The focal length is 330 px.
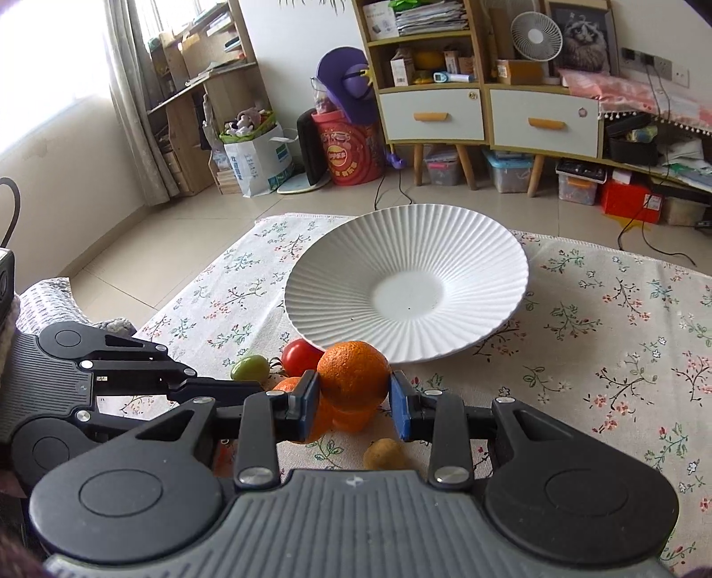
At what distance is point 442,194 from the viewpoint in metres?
1.154

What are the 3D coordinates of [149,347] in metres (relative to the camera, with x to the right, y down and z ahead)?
(-0.125, 0.028, 0.175)

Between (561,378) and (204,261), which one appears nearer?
(561,378)

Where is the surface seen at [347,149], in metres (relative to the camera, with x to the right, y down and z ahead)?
(-0.023, -0.635, 1.278)

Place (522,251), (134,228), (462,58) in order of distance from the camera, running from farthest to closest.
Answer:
(134,228) → (462,58) → (522,251)

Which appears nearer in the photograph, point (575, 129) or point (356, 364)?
point (356, 364)

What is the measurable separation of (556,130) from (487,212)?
0.379 meters

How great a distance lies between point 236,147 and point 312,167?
42.2 centimetres

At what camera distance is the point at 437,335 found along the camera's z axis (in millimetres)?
231

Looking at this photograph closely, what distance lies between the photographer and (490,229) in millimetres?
291

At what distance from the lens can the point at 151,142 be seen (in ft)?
5.593

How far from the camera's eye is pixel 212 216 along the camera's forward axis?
5.209ft

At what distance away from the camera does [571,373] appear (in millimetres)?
207

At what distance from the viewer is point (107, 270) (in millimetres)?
1503

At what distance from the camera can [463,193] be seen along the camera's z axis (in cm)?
113.0

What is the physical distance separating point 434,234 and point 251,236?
0.289 meters

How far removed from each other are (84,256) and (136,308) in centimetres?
115.9

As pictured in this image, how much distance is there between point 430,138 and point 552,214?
49.3 cm

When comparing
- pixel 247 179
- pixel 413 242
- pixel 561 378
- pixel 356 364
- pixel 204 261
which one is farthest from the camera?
pixel 247 179

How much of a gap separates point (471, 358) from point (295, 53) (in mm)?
1642

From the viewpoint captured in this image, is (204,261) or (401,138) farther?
(204,261)

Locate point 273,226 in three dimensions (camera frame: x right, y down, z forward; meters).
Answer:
(-0.123, -0.117, 0.492)

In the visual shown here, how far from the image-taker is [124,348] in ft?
0.530
